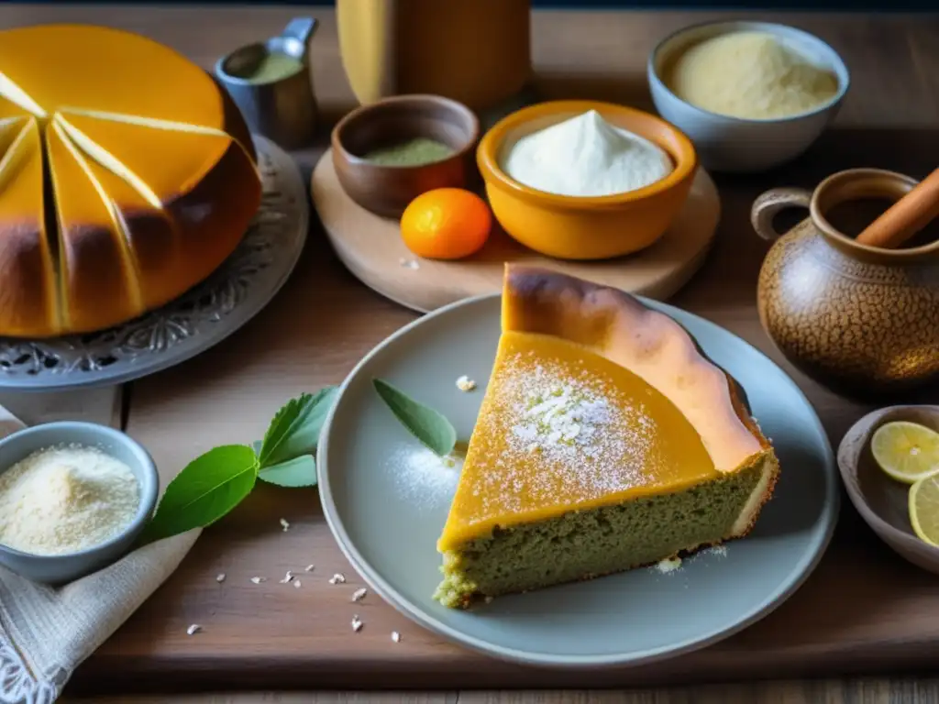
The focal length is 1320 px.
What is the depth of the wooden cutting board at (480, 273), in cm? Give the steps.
Opposite edges: (312, 204), (719, 225)
True size ~ 22.0 cm
Size in pixels = sqrt((719 - 312)**2 + (225 - 204)**2) = 408 px
Distance = focal length * true size / size in pixels = 1320 * 22.0 / 408 = 71.2 cm
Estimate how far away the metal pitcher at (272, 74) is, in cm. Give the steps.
Opposite edges: (292, 18), (292, 150)
True size ~ 7.9 cm
Size in pixels = 150 - 18 = 132 px
Distance = focal length * true size / size in pixels = 1320 * 7.9 / 132 = 79.0 cm
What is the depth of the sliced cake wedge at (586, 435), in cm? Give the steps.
Opposite edges: (460, 472), (778, 470)
True size ~ 14.2 cm
Size in pixels = sqrt((778 - 460)**2 + (472 - 470)**2) = 318 px
Distance = focal length * true size / size in pixels = 1320 * 14.2 / 318 = 58.9 cm
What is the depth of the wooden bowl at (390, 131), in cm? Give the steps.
Opposite edges: (330, 140), (478, 140)
True size ~ 8.3 cm
Size in pixels = 478 - 330 = 148 px
Distance = focal length * true size / size in pixels = 1320 * 8.3 / 148 = 74.0 cm
